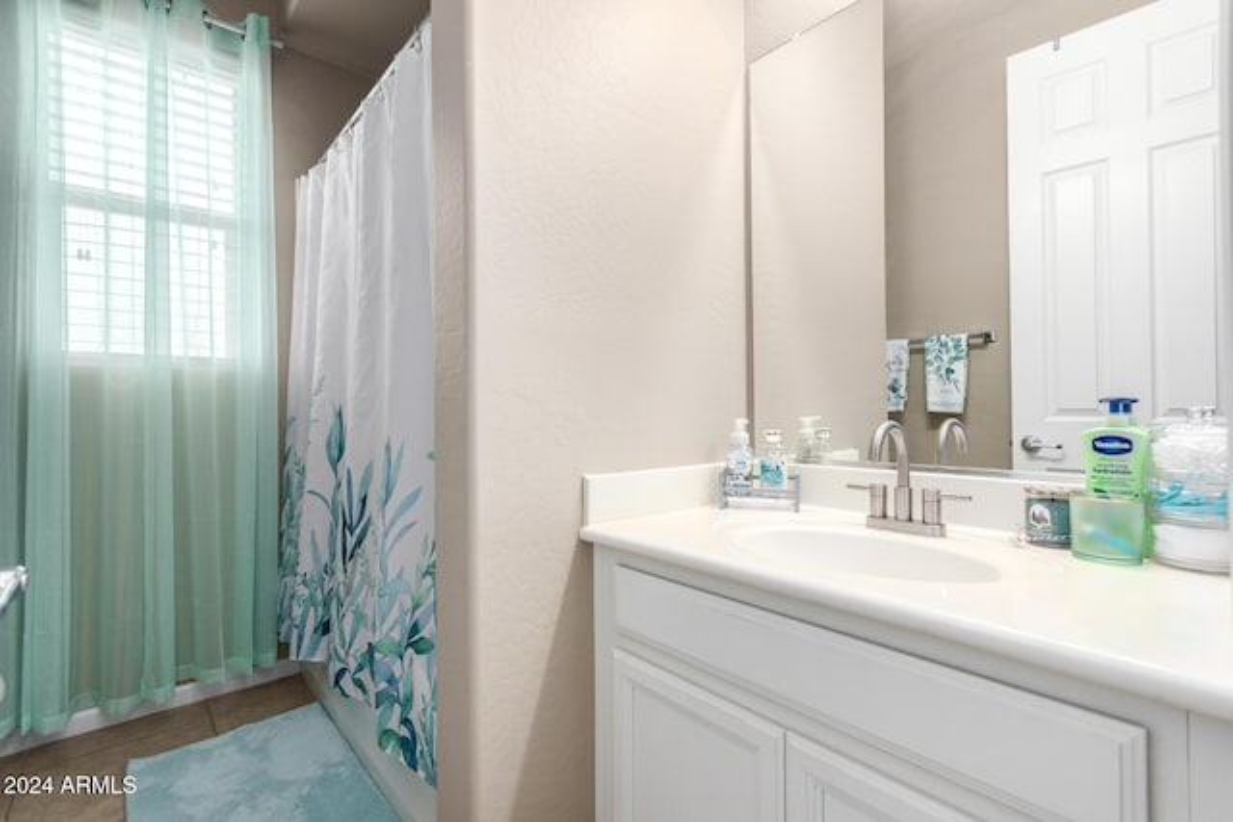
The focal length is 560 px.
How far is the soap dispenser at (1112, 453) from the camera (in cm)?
80.3
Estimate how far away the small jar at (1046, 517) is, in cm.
87.4
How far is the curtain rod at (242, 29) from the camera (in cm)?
193.8
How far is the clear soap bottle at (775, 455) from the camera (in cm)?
122.7
